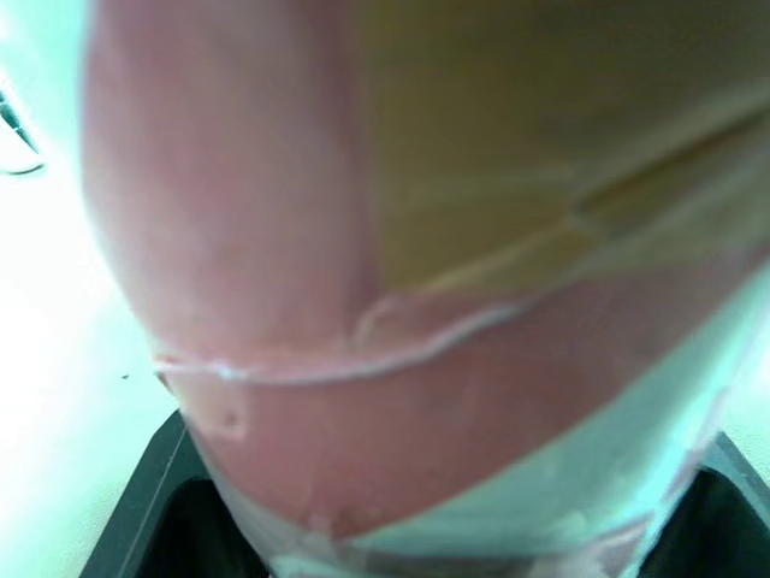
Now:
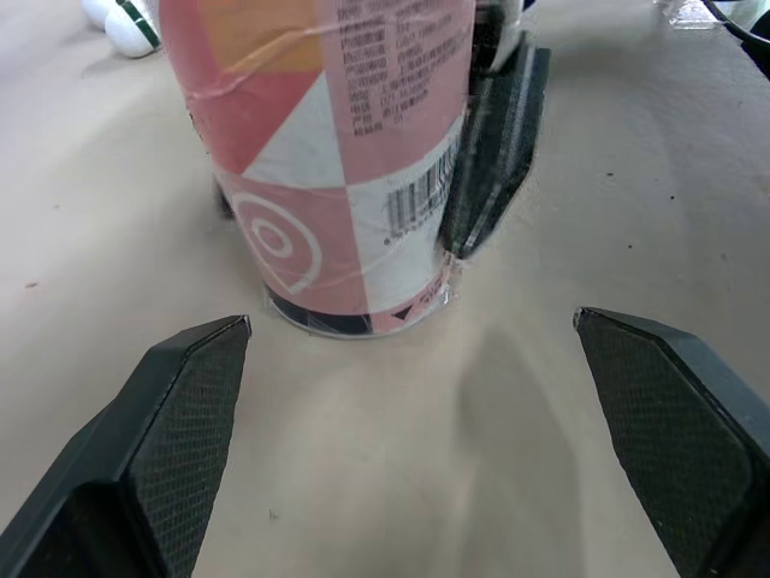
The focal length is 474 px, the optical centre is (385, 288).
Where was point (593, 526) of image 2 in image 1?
out of view
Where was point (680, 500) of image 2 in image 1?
on the gripper
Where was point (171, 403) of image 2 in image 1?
on the gripper
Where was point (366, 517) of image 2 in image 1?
out of view
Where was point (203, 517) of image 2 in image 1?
on the gripper
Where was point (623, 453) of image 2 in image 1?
on the gripper
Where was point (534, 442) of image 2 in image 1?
out of view
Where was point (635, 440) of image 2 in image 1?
on the gripper
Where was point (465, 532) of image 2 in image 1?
out of view
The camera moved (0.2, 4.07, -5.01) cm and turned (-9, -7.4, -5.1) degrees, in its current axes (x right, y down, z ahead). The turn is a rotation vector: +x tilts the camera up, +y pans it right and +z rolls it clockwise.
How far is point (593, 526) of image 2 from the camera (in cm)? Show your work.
Match in image 1: out of view, so can't triangulate
Depth ≈ 8.3 cm
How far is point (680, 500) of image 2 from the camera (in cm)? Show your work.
Match in image 1: it moves with the camera, so can't triangulate
Depth ≈ 6.6 cm
